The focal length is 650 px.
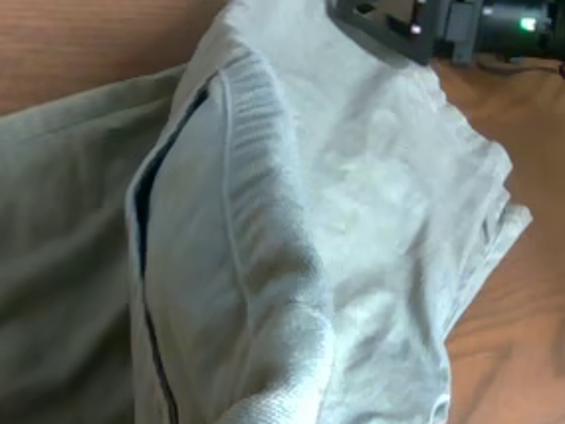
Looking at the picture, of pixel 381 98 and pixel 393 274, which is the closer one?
pixel 393 274

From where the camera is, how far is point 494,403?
17.76 inches

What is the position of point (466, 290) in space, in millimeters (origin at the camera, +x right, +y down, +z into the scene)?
(130, 56, 458)

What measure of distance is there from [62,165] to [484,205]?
30.3 cm

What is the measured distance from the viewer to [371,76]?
49.0 cm

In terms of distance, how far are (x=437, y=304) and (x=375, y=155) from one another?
112 millimetres

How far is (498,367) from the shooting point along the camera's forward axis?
468 millimetres

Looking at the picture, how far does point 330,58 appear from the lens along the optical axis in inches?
18.90

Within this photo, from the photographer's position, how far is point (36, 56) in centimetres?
37.4

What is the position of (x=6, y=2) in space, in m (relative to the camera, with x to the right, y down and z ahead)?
(-0.163, -0.123, 0.379)

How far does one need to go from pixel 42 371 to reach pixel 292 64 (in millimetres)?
271

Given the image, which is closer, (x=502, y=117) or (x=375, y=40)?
(x=375, y=40)

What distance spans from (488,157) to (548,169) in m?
0.13

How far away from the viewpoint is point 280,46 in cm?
45.9

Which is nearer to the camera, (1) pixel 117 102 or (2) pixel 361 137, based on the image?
(1) pixel 117 102

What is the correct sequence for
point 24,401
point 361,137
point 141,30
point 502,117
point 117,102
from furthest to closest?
point 502,117, point 361,137, point 141,30, point 117,102, point 24,401

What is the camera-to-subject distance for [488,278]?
0.50 metres

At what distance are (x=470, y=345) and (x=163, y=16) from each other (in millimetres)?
314

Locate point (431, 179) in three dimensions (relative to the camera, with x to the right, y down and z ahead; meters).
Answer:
(0.107, -0.023, 0.475)

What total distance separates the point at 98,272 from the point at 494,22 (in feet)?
1.10

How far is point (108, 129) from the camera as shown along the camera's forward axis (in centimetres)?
36.3

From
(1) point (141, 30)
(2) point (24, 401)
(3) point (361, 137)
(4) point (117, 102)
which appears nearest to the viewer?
(2) point (24, 401)

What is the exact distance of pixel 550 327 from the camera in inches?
20.36
